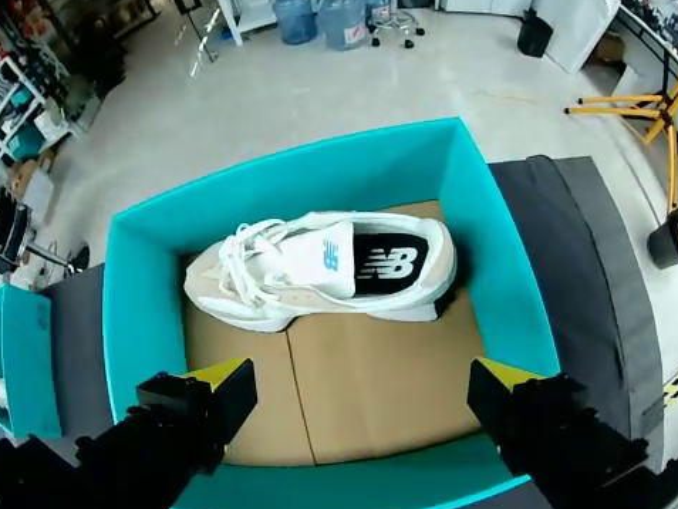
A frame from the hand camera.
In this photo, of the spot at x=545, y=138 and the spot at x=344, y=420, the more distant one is the spot at x=545, y=138.
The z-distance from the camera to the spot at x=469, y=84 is 1415 millimeters.
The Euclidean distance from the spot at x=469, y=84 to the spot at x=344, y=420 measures 1788 millimeters.
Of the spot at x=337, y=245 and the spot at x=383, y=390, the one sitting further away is the spot at x=383, y=390.
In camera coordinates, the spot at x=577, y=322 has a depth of 279 millimeters.
